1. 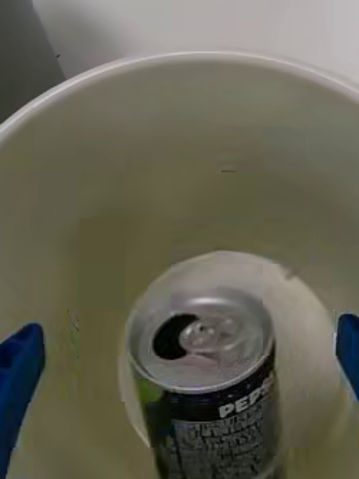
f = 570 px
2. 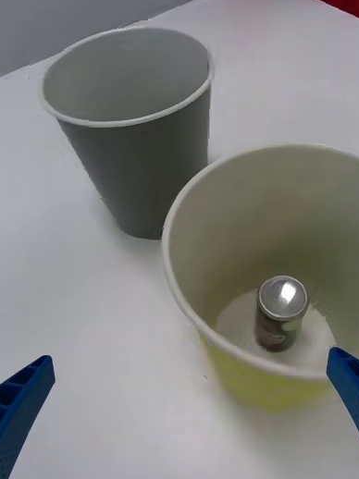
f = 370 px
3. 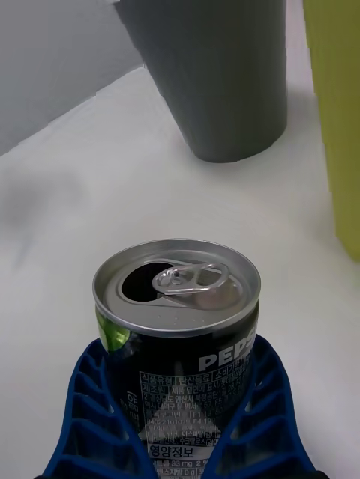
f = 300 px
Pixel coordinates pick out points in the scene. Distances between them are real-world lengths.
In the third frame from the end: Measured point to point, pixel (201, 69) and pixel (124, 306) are 199 mm apart.
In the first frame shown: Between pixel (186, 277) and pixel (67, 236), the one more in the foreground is pixel (67, 236).
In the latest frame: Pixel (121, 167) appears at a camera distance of 540 mm.
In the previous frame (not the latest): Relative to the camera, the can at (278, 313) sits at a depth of 340 mm.
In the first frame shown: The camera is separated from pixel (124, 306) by 379 mm.
